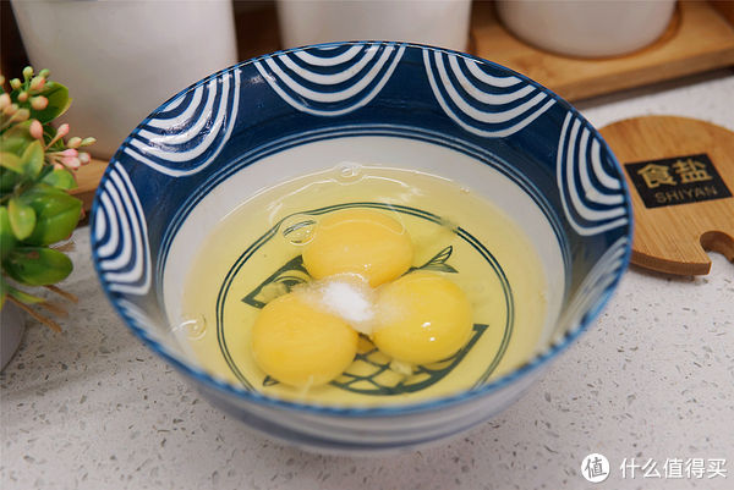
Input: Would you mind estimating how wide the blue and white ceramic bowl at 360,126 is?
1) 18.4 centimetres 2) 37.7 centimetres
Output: 1
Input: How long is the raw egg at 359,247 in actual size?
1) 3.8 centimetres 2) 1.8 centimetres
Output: 1
